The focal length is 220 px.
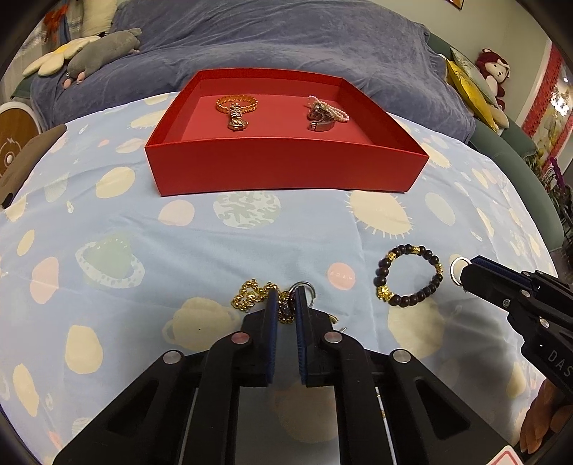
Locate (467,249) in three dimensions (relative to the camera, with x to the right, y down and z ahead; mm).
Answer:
(195, 10, 182)

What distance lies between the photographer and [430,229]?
0.187 metres

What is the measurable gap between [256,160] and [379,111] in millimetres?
187

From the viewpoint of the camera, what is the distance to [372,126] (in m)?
0.247

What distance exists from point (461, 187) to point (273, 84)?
33.6 centimetres

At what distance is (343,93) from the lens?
0.299 metres

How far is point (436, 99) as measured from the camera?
70.7 cm

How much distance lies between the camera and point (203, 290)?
0.123 metres

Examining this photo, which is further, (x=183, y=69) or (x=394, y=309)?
(x=183, y=69)

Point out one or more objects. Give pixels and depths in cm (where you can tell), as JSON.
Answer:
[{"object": "gold chain", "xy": [251, 297]}, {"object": "clip", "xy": [324, 114], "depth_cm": 26.8}, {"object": "dark bead bracelet", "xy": [408, 274]}, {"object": "light blue planet-print cloth", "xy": [107, 222], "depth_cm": 13.6}, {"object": "blue-covered sofa", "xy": [287, 43]}, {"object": "gold bracelet", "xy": [251, 108]}]

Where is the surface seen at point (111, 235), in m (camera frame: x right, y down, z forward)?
(-0.135, -0.004, 0.130)

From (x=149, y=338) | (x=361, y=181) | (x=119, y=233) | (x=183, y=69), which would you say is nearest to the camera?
(x=149, y=338)

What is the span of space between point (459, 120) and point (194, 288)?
127.1 cm

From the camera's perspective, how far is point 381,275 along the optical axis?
0.482ft

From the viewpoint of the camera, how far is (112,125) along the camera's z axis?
8.62 inches

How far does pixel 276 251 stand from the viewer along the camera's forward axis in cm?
14.7

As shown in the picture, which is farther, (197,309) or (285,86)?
(285,86)

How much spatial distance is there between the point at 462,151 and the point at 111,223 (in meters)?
0.612
